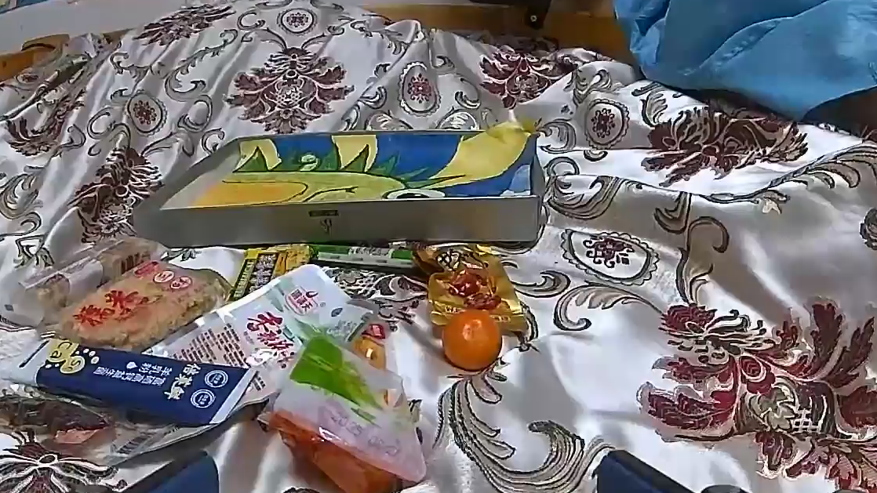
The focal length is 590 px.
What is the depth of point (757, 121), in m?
0.430
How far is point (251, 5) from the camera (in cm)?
87.1
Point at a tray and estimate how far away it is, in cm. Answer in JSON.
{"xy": [359, 161], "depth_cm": 66.0}
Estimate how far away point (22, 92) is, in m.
0.803
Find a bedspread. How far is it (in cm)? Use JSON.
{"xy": [782, 309], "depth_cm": 31.7}
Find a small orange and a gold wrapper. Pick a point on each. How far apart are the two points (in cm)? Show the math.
Small orange: at (472, 335), depth ≈ 32.6 cm
Gold wrapper: at (481, 285), depth ≈ 38.8 cm
Difference across the image ≈ 3.3 cm
Depth difference = 38.8 - 32.6 = 6.2 cm
Straight-line distance = sqrt(difference across the image^2 + depth difference^2) = sqrt(3.3^2 + 6.2^2) = 7.0 cm
